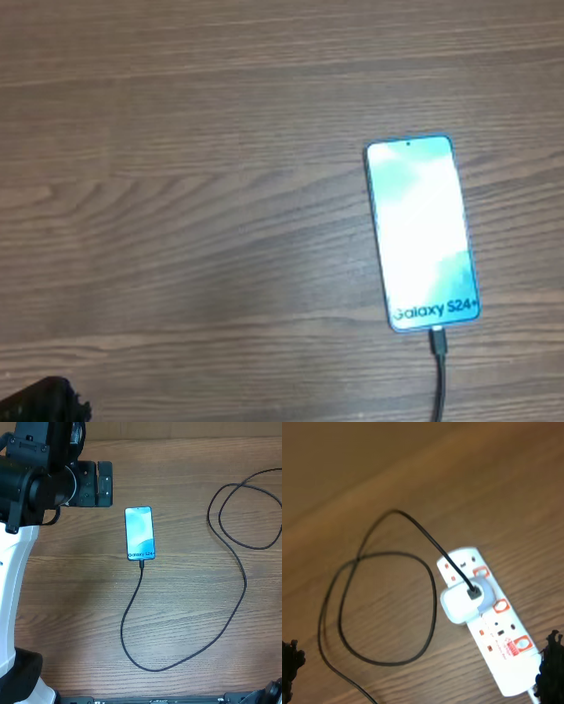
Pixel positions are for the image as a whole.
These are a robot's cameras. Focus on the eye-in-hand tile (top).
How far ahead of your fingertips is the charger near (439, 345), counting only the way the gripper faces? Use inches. That'd be 11.1 inches.
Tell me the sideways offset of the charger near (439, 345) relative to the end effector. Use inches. 2.9 inches to the right, approximately.
